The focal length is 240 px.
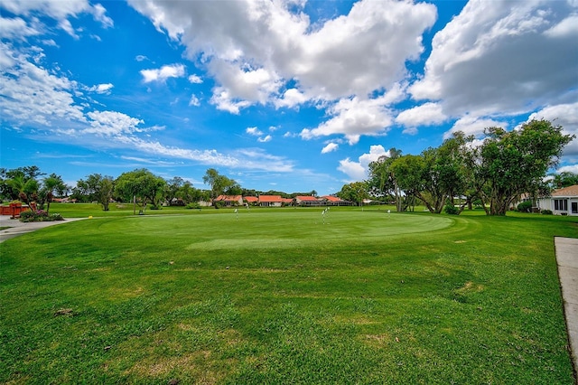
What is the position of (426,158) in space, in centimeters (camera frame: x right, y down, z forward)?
(2027, -499, 3588)

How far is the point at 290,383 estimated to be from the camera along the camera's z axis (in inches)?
93.8

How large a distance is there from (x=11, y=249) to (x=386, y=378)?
1238cm

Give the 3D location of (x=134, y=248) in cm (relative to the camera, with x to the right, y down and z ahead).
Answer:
(-535, 195, 842)

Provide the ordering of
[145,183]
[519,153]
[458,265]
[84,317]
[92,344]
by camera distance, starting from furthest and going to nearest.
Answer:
1. [145,183]
2. [519,153]
3. [458,265]
4. [84,317]
5. [92,344]

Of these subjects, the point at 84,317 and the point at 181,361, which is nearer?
the point at 181,361

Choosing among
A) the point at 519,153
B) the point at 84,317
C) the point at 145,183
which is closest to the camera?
the point at 84,317

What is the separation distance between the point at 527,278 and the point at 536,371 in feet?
13.0

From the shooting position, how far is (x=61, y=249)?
8516 millimetres

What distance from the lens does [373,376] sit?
2471 millimetres

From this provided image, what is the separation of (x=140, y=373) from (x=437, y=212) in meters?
40.5

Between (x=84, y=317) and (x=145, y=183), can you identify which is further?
(x=145, y=183)

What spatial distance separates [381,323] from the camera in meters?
3.51

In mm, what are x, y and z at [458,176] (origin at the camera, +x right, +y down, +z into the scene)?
(19683, -1837, 28328)

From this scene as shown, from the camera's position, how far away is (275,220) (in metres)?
21.1

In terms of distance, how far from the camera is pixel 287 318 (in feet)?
11.9

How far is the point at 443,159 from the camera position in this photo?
98.1 feet

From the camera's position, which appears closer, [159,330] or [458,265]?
[159,330]

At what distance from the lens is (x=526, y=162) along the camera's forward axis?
21.2 metres

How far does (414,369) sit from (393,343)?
1.47 ft

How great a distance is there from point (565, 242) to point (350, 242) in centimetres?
867

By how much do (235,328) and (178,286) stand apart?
83.2 inches

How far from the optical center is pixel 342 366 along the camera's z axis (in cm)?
262
